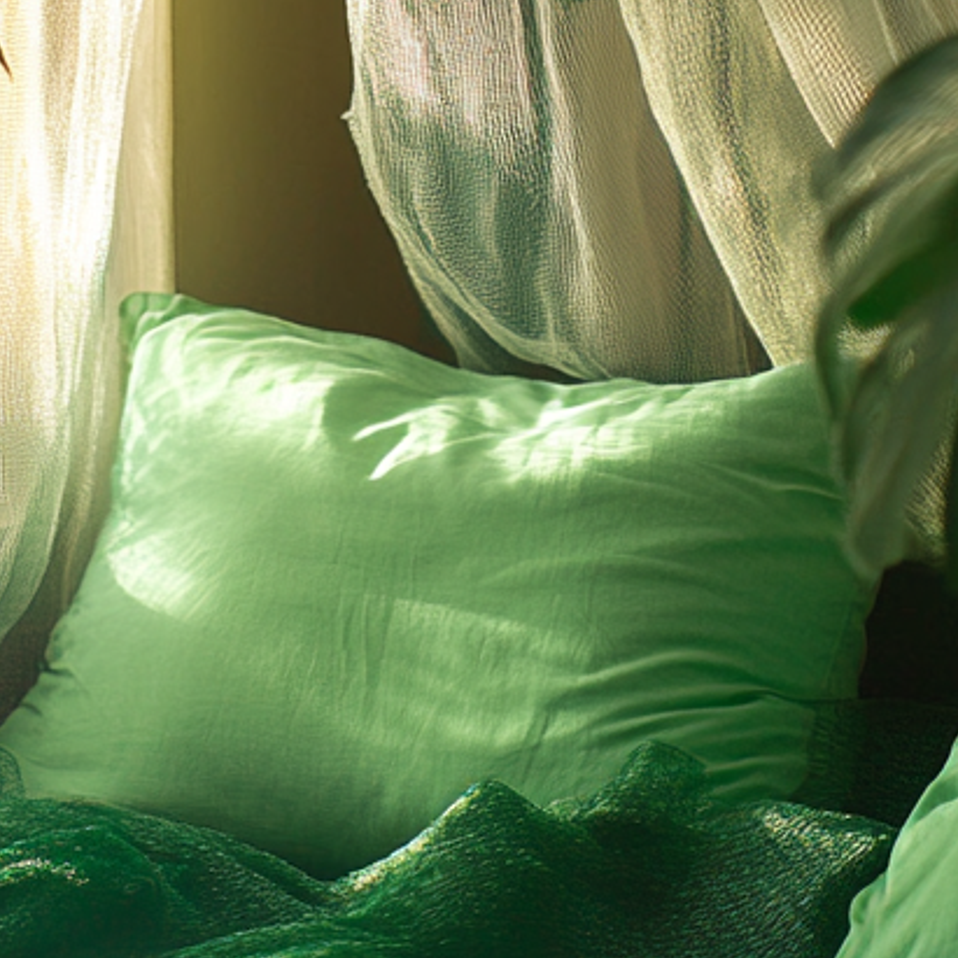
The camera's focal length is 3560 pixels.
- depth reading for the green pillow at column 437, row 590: 2.96 m.
